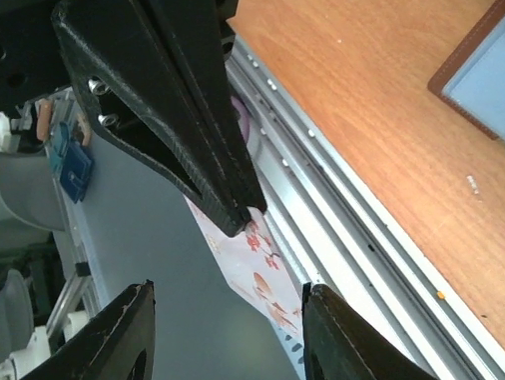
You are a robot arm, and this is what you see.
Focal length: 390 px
What's the approach-axis offset to the brown card holder at column 491, row 21 from the fingertips? Round it. Tell me briefly. -> Around 18 centimetres to go.
In image space from the wrist cam, does the gripper go up or down toward the brown card holder at column 491, row 21? Tell me briefly. -> Shift up.
Could you work out how far sideways the hand needs to shift to line up with the brown card holder at column 491, row 21? Round it. Tell me briefly. -> Maybe 16 centimetres right.
